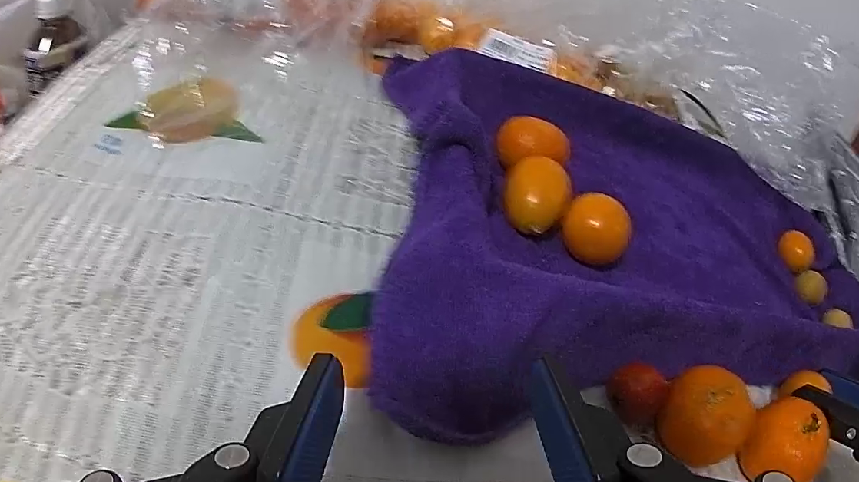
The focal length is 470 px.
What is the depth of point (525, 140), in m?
0.25
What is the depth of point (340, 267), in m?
0.18
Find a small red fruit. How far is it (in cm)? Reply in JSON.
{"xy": [638, 389], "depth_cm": 16.2}
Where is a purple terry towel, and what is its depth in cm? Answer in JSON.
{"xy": [472, 299], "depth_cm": 15.1}
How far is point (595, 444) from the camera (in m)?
0.08
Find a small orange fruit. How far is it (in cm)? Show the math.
Location: (536, 185)
Endpoints: (506, 180), (564, 209)
Span in pixels = √((564 - 506)² + (209 - 180)²) = 65 px
Physical span ≈ 3.0 cm
Depth = focal length × physical span / span in pixels = 470 × 3.0 / 65 = 21.7 cm
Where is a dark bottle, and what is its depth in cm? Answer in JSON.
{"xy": [58, 43], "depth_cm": 25.3}
